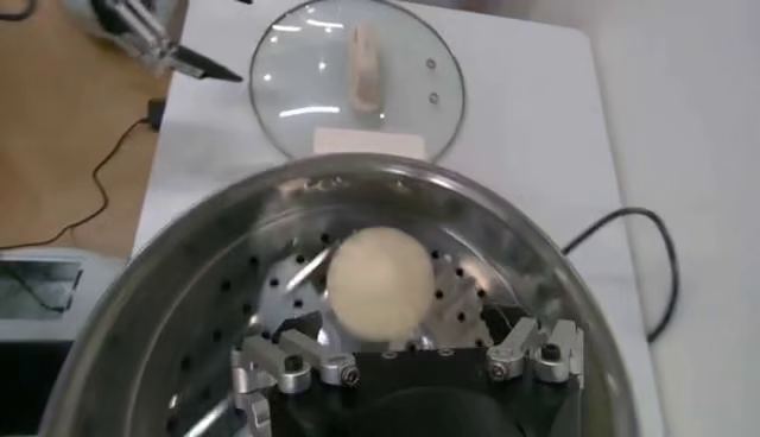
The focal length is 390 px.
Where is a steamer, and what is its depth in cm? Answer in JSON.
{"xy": [179, 286], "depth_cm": 24.6}
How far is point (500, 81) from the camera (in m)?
0.546
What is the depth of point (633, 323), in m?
0.478
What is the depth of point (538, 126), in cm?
53.6
